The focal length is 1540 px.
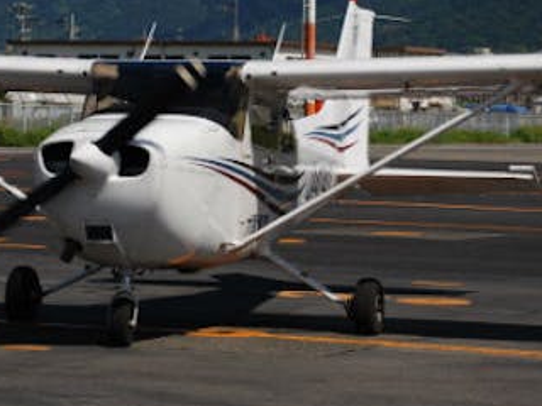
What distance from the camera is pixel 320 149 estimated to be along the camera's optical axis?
14.4 metres

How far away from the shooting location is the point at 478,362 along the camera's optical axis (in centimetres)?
1066

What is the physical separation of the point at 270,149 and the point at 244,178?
906 millimetres

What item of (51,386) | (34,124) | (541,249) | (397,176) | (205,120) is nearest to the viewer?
(51,386)

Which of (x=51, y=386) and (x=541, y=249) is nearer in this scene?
(x=51, y=386)

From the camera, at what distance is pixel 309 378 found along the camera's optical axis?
32.2ft

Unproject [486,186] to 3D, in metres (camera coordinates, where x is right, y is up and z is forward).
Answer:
(2.04, 0.15, 14.67)

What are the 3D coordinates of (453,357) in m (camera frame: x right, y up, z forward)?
(1.27, -1.08, 10.89)

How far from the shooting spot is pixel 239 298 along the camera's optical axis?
46.6 feet

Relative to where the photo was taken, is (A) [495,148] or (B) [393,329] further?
(A) [495,148]

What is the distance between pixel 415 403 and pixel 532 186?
617 centimetres

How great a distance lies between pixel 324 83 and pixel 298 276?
1598 millimetres

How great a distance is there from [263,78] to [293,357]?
2418mm

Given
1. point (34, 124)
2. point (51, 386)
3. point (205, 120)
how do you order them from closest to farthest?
point (51, 386) → point (205, 120) → point (34, 124)

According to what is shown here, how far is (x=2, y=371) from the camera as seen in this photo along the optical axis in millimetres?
9738

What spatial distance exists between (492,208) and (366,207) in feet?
7.39

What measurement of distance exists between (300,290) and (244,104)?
11.1 feet

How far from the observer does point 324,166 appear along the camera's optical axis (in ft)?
47.4

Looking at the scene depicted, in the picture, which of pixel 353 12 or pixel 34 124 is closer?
pixel 353 12

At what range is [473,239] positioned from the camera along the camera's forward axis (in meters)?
21.3

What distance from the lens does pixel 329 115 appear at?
15.2 m

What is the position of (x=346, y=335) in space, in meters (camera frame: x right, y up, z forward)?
(0.58, -1.02, 11.97)

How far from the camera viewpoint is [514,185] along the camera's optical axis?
47.5 ft
